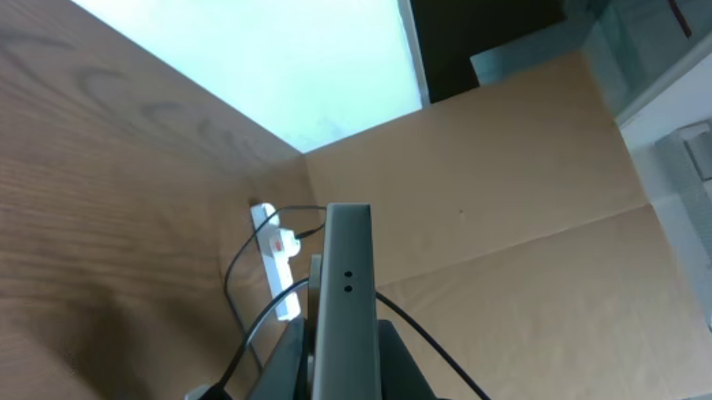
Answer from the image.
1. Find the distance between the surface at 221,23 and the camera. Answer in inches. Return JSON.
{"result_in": 23.8}
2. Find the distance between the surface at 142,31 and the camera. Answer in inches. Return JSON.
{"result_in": 22.7}
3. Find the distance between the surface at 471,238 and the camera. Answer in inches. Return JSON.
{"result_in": 42.2}
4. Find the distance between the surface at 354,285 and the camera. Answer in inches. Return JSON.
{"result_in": 3.5}
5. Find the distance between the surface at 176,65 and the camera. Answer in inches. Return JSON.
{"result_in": 26.4}
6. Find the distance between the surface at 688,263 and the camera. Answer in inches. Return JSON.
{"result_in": 116.0}
